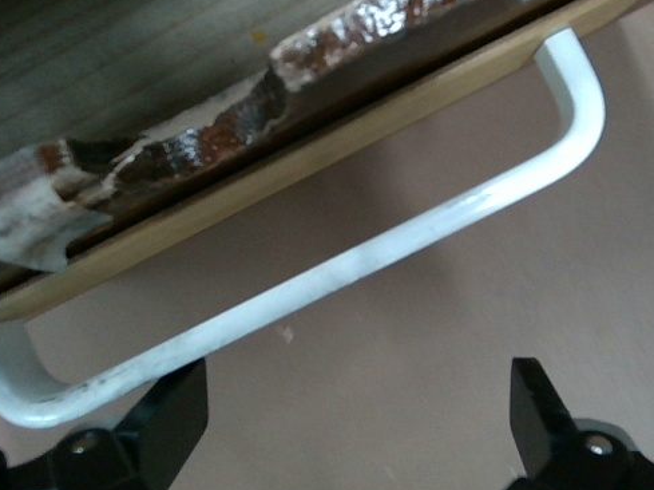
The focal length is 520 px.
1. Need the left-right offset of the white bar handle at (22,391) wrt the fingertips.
That's 8.2cm to the left.
